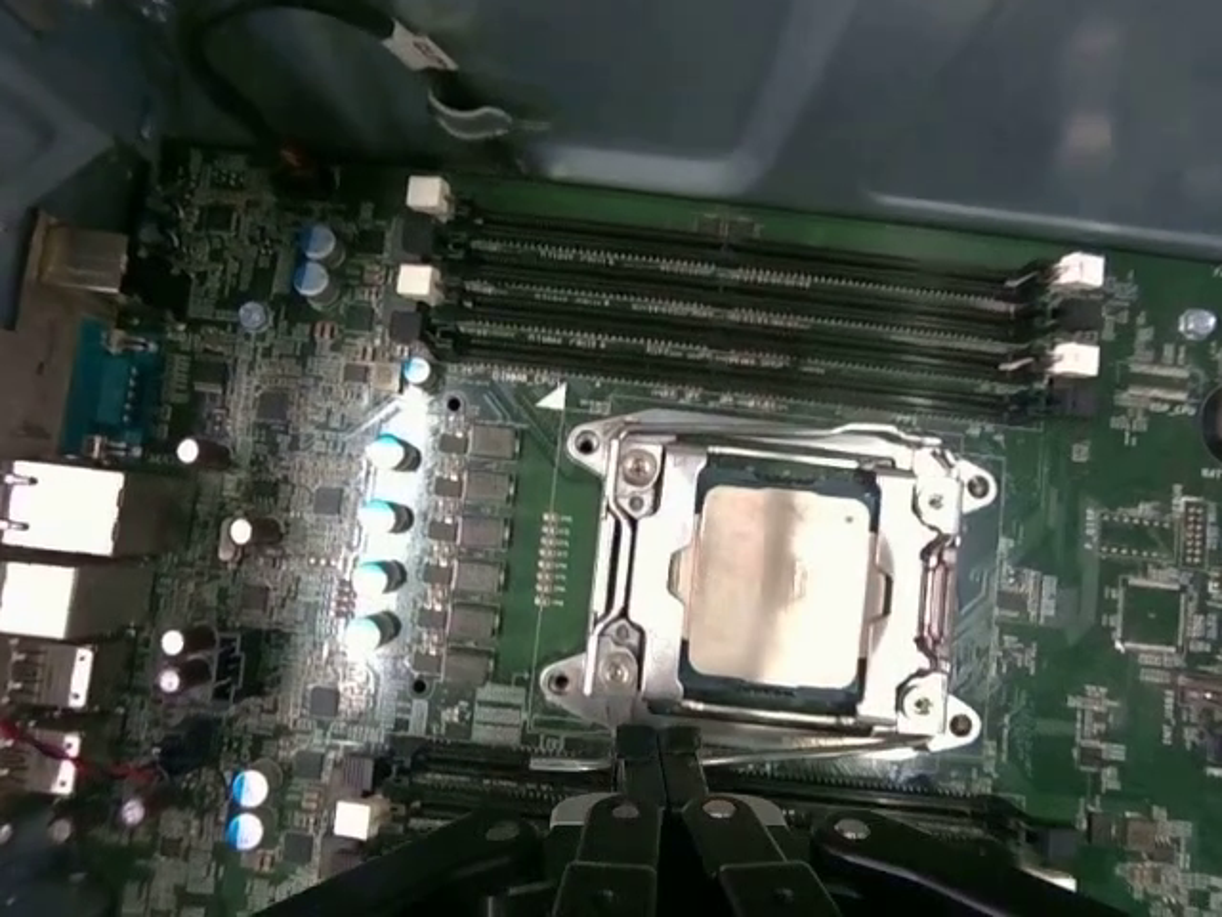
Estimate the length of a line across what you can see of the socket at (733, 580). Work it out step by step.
Actual size ~ 8.3 cm
Edge pixels: (594, 571), (954, 596)
Size in pixels = sqrt((954 - 594)**2 + (596 - 571)**2) = 361 px
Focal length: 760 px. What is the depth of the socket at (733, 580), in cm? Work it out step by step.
Depth = focal length * actual size / size in pixels = 760 * 8.3 / 361 = 17.5 cm
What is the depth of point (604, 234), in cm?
17.9
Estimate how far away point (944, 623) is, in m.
0.173
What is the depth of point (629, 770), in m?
0.131
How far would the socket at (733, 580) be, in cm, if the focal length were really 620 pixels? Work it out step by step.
Depth = focal length * actual size / size in pixels = 620 * 8.3 / 361 = 14.3 cm
